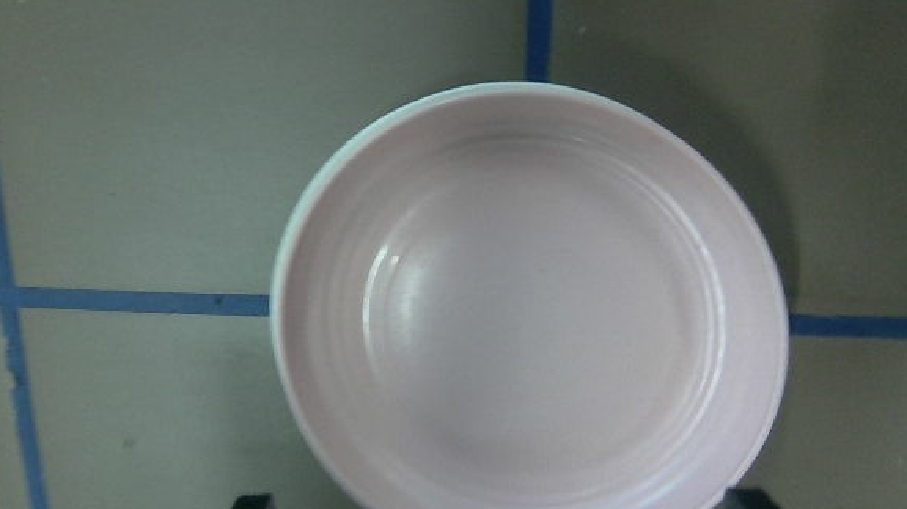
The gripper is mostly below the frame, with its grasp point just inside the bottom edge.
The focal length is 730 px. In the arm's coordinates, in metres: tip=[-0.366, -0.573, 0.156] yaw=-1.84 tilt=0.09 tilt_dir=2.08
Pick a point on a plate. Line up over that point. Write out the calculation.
Plate: pixel (530, 325)
Going straight down, the gripper lands at: (493, 311)
Offset right in the image ≈ 0.016 m
Offset up in the image ≈ -0.006 m
Image right, in the arm's axes = (cos(yaw), sin(yaw)) = (cos(-1.84), sin(-1.84)) = (-0.266, -0.964)
Image up, in the arm's axes = (-sin(yaw), cos(yaw)) = (0.964, -0.266)
Move = offset right * image right + offset up * image up = 0.016 * (-0.266, -0.964) + (-0.006) * (0.964, -0.266) = (-0.010, -0.014) m
Target = tip + move = (-0.366, -0.573) + (-0.010, -0.014) = (-0.376, -0.587) m
Distance to move = sqrt((-0.010)^2 + (-0.014)^2) = 0.017 m
Lined up already (within 0.02 m)? 0.017 < 0.02, so yes
